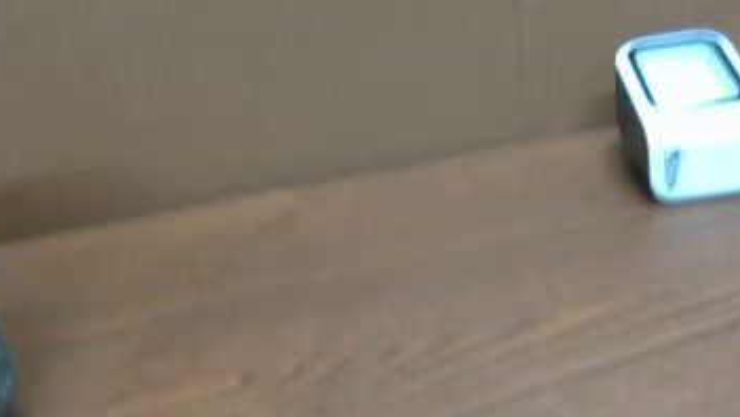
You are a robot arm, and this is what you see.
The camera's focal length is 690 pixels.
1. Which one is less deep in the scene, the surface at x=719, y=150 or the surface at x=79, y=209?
the surface at x=719, y=150
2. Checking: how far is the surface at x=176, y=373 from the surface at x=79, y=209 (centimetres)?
29.8cm
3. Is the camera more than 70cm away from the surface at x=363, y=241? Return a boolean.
false
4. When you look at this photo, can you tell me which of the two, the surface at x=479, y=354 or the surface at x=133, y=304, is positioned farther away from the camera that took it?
the surface at x=133, y=304
